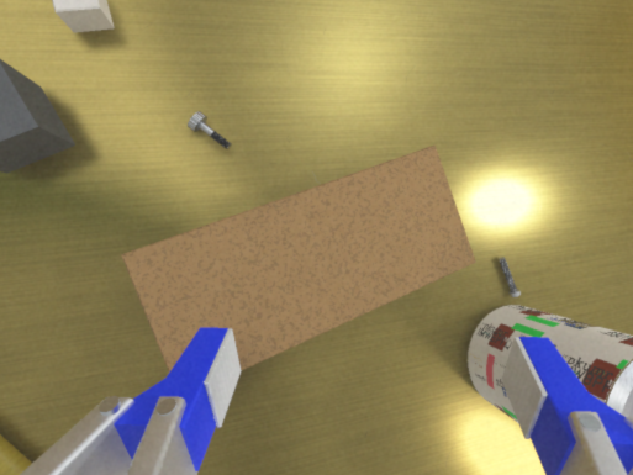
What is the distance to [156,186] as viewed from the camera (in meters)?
0.220

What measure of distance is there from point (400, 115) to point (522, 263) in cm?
14.5

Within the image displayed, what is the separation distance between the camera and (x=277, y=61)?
230 mm

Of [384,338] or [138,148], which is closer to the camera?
[138,148]

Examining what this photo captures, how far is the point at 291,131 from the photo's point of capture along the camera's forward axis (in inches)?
9.13

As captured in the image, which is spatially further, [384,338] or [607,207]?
[607,207]

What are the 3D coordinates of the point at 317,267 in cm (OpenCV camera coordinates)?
(0.2, 1.5, 19.0)

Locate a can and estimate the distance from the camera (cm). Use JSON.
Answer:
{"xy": [608, 374], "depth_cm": 15.5}

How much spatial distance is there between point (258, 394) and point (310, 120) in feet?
0.581

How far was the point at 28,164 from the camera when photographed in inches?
8.24

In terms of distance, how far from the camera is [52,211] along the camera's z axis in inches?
8.33

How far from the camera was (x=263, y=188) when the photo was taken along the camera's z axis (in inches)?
9.04

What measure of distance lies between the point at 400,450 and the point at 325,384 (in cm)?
7.2

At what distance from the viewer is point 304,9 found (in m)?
0.232

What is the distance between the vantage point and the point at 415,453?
248 millimetres

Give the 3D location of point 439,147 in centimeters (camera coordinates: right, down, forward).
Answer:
(9.0, -6.6, 24.9)

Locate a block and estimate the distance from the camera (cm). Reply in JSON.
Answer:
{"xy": [79, 0], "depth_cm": 19.3}

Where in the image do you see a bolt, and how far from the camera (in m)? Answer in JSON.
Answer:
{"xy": [206, 128], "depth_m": 0.215}

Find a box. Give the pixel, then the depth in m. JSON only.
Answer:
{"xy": [304, 259], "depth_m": 0.188}

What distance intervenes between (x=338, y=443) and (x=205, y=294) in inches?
5.49
